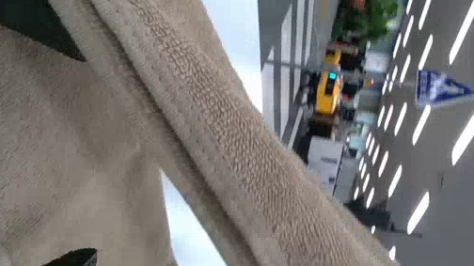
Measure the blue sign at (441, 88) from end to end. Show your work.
Real size: about 46.2 cm
Edges: (417, 87), (473, 90)
Size in the image = sqrt((473 - 417)^2 + (90 - 87)^2) = 56 px
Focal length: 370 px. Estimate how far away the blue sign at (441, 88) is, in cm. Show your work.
Distance from the camera = focal length * real size / size in the image = 370 * 46.2 / 56 = 305.2 cm
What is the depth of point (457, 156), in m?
5.249
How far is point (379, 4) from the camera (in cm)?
1016.5
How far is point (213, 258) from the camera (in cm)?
66.0
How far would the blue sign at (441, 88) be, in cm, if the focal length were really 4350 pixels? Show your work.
Distance from the camera = focal length * real size / size in the image = 4350 * 46.2 / 56 = 3588.8 cm
